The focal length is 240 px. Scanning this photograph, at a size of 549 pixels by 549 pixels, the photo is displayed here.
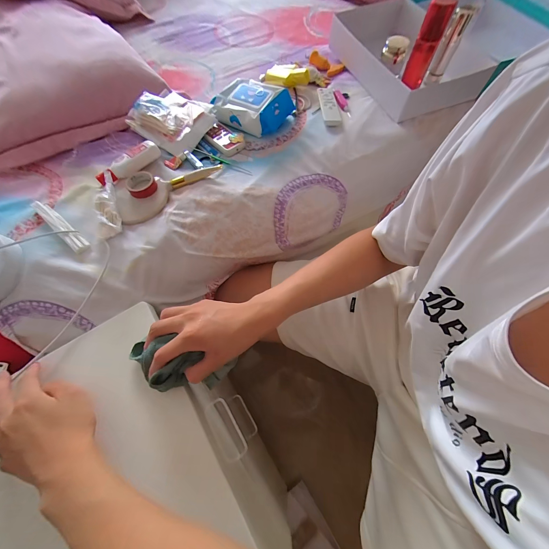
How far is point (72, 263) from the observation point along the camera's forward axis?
1.323ft

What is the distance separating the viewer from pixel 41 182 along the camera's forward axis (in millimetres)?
482

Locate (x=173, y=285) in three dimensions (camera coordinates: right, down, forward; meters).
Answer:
(-0.185, 0.021, 0.439)

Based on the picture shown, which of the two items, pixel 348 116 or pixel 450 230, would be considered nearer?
pixel 450 230

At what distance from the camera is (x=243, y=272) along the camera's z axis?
56.0 cm

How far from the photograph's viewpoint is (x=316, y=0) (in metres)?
0.898

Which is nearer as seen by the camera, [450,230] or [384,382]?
[450,230]

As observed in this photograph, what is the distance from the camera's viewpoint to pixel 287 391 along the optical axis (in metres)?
1.445

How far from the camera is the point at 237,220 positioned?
0.461 meters

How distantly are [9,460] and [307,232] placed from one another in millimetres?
546

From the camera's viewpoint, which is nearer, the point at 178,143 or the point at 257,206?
the point at 257,206

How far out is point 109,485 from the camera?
8.94 inches

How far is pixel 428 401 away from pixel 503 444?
0.116 metres

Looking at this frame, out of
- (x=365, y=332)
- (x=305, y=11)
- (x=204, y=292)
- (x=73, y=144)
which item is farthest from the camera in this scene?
(x=305, y=11)

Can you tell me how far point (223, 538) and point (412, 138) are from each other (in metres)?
0.739

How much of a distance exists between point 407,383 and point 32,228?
702mm

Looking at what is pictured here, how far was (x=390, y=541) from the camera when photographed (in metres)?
0.342

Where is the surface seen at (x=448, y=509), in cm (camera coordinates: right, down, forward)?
(23.1, 31.3, 32.0)

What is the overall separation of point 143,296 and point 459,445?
470 mm

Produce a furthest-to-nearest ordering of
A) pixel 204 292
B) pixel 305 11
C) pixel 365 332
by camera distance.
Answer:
pixel 305 11 > pixel 204 292 > pixel 365 332

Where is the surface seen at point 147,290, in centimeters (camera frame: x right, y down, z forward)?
(-21.7, 2.8, 40.9)

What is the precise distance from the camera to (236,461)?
1.274ft

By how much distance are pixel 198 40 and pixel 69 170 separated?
68.1 centimetres
